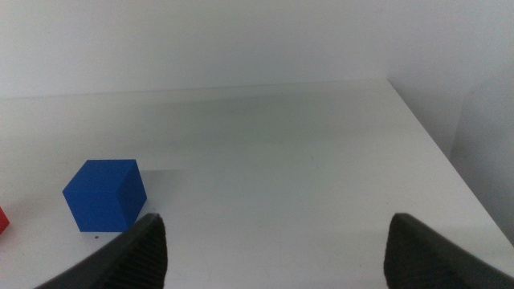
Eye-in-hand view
How wide does the hand have to open to take the blue cube? Around 7.6 cm across.
